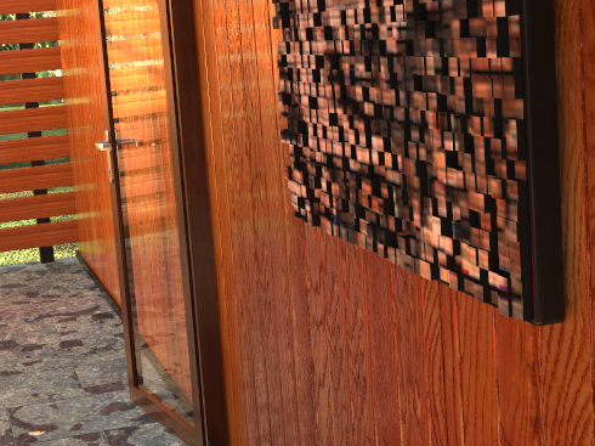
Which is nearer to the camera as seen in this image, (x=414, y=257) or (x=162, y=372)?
(x=414, y=257)

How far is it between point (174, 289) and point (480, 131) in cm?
209

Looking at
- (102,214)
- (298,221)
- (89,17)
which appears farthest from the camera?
(102,214)

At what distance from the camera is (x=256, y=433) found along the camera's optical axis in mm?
2938

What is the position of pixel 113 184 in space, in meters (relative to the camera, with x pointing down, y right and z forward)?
(-0.13, -0.64, 3.71)

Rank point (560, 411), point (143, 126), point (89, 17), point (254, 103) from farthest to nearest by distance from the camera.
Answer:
point (89, 17), point (143, 126), point (254, 103), point (560, 411)

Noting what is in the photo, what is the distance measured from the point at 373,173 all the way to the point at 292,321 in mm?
791

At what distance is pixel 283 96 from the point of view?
7.02 ft

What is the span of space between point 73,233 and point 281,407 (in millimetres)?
3826

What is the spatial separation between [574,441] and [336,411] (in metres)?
0.91

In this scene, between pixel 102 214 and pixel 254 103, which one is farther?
pixel 102 214

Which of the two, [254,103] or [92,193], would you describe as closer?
[254,103]

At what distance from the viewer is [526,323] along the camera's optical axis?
1.50 meters

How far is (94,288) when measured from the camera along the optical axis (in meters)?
5.59

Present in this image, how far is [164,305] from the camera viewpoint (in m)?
3.47

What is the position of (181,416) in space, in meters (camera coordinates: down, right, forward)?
(0.62, -0.37, 3.48)

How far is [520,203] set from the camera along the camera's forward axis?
135 cm

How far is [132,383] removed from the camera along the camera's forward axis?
12.6 ft

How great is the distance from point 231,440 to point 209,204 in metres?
0.71

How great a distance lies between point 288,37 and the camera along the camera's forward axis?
208cm

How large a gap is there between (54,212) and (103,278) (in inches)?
36.6

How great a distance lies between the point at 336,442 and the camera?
2.32 meters

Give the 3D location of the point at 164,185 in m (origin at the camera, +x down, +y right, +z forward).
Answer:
(-0.12, -0.41, 3.31)
